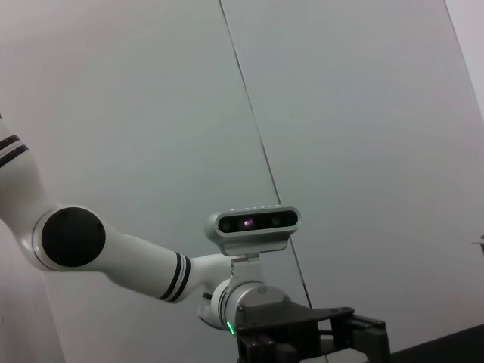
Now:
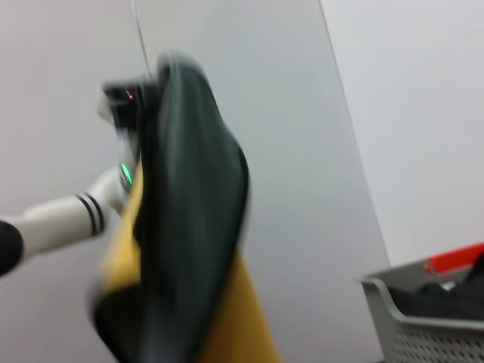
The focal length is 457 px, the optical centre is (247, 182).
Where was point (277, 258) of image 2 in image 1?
[380, 213]
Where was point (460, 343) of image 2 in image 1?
out of view
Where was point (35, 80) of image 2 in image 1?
[115, 52]
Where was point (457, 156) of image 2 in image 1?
out of view
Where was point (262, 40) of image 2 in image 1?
out of view
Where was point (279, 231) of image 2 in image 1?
[381, 184]
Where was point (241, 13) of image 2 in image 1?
out of view
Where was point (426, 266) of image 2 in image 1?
out of view
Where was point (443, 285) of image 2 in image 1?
out of view
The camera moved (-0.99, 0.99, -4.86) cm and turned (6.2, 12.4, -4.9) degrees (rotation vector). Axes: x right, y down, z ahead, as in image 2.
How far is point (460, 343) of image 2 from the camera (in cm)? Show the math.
In image 1: out of view, so can't triangulate
Depth ≈ 37.3 cm
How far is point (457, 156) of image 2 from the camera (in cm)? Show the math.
In image 1: out of view, so can't triangulate
Depth ≈ 72.2 cm
